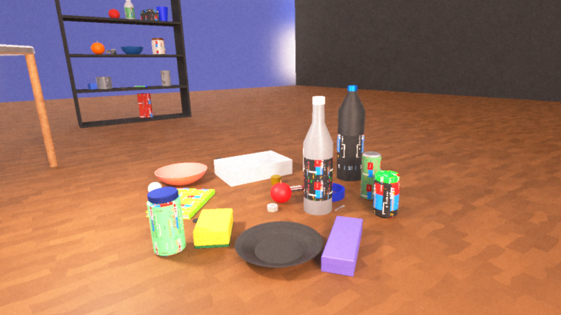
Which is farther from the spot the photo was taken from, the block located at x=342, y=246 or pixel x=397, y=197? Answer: Pixel x=397, y=197 sits farther back.
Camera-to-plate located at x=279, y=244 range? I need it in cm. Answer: About 70.8 cm from the camera.
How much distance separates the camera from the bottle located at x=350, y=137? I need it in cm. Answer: Maybe 104.5 cm.
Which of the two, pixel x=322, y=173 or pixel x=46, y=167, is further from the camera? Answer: The farther one is pixel x=46, y=167.
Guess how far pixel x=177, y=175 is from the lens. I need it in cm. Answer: Around 116.5 cm.
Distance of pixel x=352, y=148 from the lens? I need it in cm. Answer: Roughly 105.4 cm.
